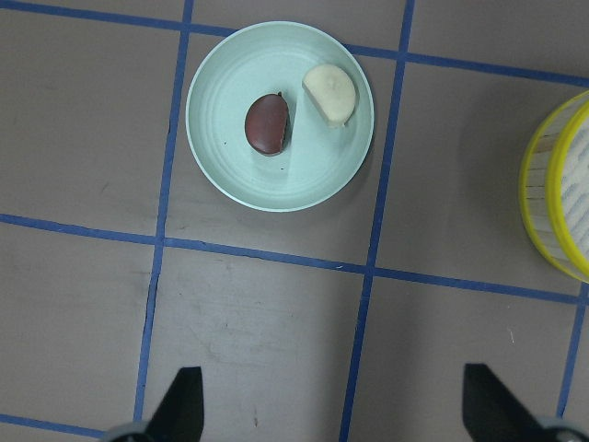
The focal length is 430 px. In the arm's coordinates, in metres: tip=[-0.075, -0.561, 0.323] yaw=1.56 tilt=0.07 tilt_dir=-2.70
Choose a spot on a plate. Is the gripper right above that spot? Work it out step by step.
Plate: at (277, 189)
Spot straight below the gripper: (317, 260)
Error right in the picture ≈ -0.044 m
Error up in the picture ≈ 0.082 m
Picture right, in the arm's axes = (cos(yaw), sin(yaw)) = (cos(1.56), sin(1.56)) = (0.011, 1.000)
Picture up, in the arm's axes = (-sin(yaw), cos(yaw)) = (-1.000, 0.011)
Move = error right × picture right + error up × picture up = -0.044 × (0.011, 1.000) + 0.082 × (-1.000, 0.011) = (-0.082, -0.043) m
New position = tip + move = (-0.075, -0.561) + (-0.082, -0.043) = (-0.157, -0.604) m
Distance to move = √((-0.082)² + (-0.043)²) = 0.093 m
Lined up (within 0.02 m)? 0.093 ≥ 0.02, so no
